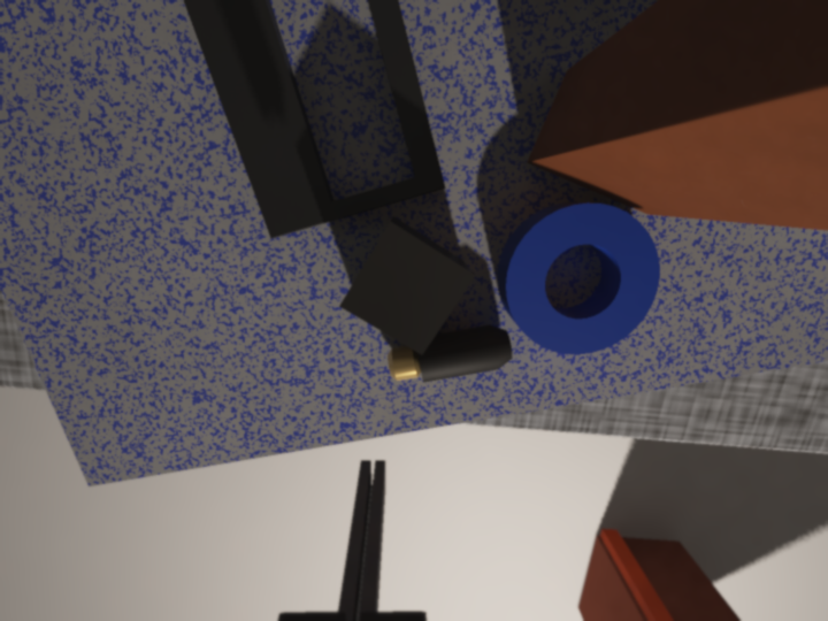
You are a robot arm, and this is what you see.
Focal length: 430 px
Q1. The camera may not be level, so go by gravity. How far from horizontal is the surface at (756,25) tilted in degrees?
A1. 90°

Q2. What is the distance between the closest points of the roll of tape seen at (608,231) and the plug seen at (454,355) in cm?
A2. 0.5 centimetres

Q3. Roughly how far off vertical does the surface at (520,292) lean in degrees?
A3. 90°

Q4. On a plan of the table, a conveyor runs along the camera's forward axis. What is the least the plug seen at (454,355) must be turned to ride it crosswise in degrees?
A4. 10°

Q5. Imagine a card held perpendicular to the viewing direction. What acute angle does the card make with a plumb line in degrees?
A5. 75°

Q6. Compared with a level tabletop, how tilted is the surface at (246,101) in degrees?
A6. 0°

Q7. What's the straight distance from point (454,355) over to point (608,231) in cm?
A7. 8.1 centimetres

